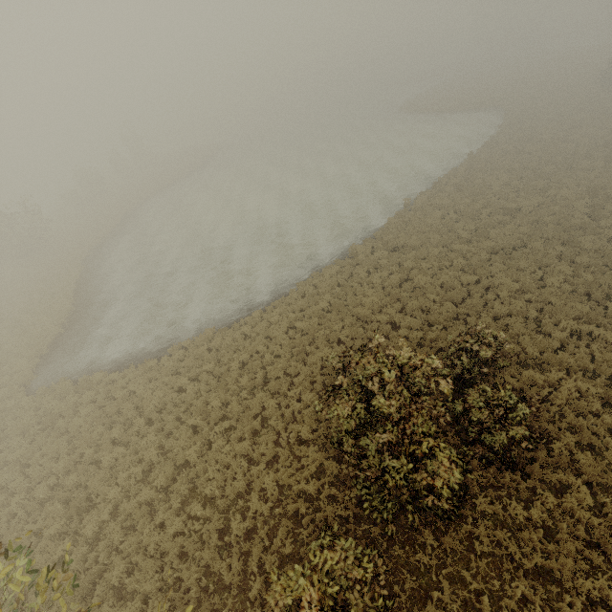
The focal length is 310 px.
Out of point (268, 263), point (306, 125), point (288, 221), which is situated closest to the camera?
point (268, 263)

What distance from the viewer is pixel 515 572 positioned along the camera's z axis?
782 cm

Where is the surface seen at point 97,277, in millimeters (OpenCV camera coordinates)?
(-18351, -2478, 26875)

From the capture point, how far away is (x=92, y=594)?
9.42m

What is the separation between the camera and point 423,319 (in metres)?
14.6

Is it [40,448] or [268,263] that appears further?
[268,263]

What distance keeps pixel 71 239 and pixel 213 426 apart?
111 ft

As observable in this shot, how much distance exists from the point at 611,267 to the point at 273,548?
61.8ft

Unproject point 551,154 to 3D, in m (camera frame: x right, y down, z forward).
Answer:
(19.91, -12.31, 24.84)

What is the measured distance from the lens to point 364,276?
1834 cm

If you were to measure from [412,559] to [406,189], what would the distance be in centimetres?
2622

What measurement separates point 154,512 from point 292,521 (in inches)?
206

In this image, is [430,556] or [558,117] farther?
[558,117]

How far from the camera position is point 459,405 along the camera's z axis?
9.94 meters

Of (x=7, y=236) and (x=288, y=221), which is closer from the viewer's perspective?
(x=288, y=221)

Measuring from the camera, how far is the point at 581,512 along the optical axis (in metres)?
8.09

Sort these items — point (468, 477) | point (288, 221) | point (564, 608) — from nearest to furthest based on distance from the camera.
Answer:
point (564, 608) < point (468, 477) < point (288, 221)

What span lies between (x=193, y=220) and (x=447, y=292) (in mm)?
27558

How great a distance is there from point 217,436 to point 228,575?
14.7ft

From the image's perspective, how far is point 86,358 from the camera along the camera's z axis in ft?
61.3

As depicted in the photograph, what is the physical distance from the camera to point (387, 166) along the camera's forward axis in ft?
109

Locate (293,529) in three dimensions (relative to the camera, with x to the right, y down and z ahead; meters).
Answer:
(-0.40, 6.98, 9.57)

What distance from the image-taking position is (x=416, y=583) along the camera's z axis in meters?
8.05
